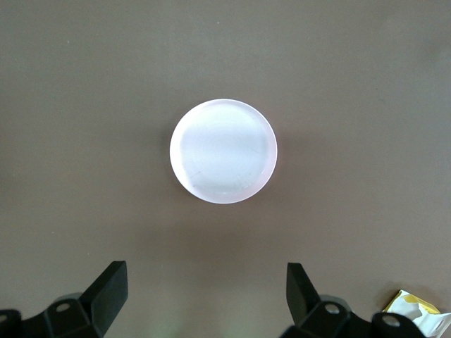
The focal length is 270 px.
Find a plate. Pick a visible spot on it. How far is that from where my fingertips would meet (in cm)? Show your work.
Where the fingertips would meet: at (209, 269), depth ≈ 16.4 cm
Plate: at (223, 151), depth ≈ 48.5 cm
Ahead = object depth − fingertip depth = 48.5 − 16.4 = 32.1 cm
Right of the fingertips ≈ 0.3 cm
Down from the fingertips ≈ -9.2 cm
Total distance = √(ahead² + right² + down²) = √(32.1² + 0.3² + (-9.2)²) = 33.4 cm
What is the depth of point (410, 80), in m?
0.460
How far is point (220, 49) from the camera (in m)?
0.440
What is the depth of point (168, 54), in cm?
44.1
